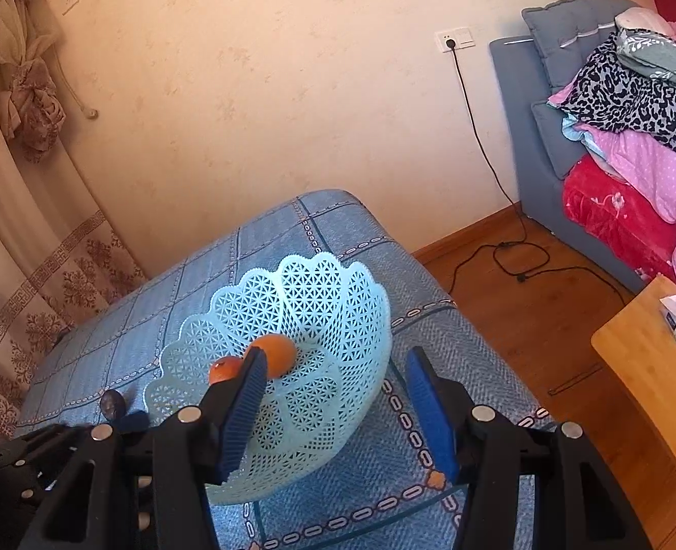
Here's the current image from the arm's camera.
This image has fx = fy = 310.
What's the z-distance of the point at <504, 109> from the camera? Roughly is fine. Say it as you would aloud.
One hundred twelve centimetres

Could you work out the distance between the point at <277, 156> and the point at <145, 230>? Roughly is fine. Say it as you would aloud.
Sixty-one centimetres

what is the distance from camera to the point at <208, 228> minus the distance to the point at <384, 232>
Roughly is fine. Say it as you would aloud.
Seventy-six centimetres

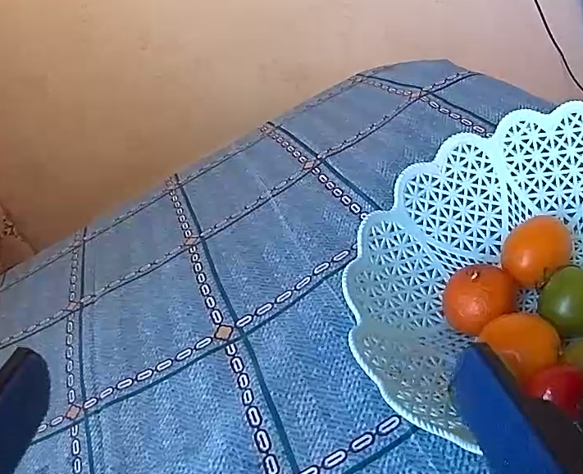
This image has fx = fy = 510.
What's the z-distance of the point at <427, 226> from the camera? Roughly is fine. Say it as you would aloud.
Twenty-nine centimetres

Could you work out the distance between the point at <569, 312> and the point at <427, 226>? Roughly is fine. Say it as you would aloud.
Eleven centimetres

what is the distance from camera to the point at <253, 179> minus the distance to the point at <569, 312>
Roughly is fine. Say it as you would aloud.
Twenty-eight centimetres

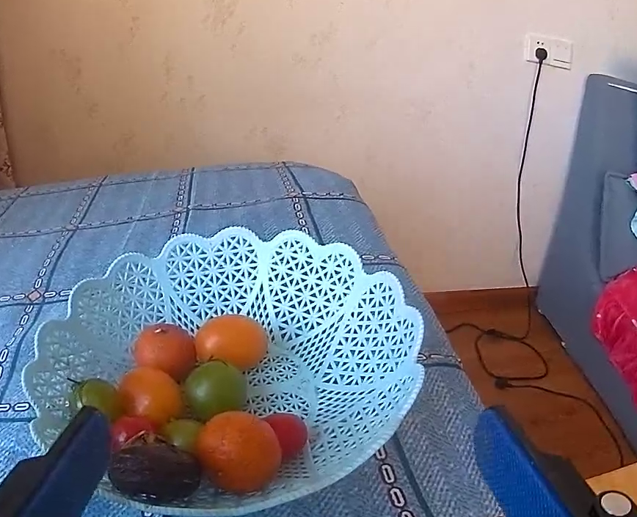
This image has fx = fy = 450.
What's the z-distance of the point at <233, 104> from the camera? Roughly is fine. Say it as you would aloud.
One hundred twelve centimetres

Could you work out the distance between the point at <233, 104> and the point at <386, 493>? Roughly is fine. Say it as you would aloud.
One hundred eight centimetres

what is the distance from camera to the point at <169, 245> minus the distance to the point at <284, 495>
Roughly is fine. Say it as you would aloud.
Sixteen centimetres

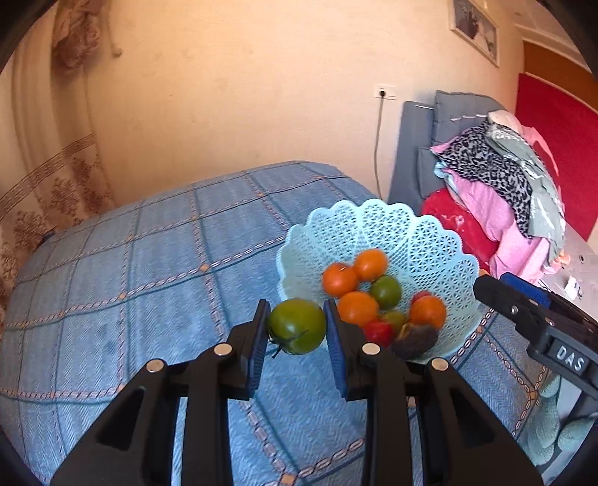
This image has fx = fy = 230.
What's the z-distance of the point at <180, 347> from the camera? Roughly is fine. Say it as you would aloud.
Twenty centimetres

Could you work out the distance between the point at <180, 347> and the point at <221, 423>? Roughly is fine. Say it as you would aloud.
Nineteen centimetres

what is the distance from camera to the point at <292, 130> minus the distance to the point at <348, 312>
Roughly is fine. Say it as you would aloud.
Eighty-six centimetres

